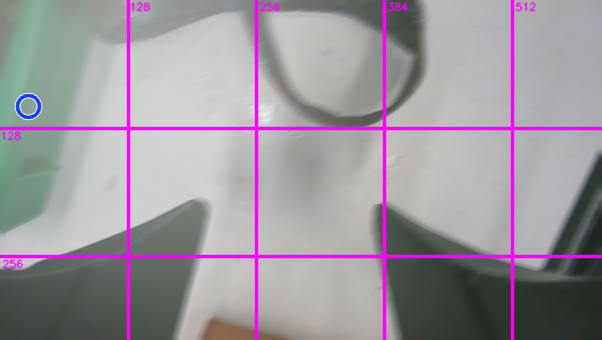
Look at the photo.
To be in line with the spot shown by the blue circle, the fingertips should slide 14.2cm left.
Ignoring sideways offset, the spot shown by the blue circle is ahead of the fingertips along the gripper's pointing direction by 4.9cm.
